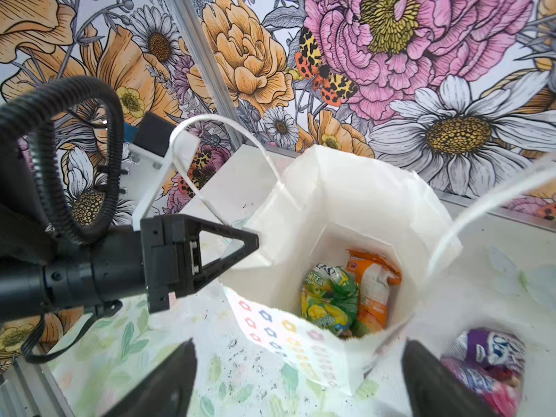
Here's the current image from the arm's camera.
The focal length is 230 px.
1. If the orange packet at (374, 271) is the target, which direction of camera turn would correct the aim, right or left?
Right.
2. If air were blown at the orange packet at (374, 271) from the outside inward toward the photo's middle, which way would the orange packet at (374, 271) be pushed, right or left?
Left.
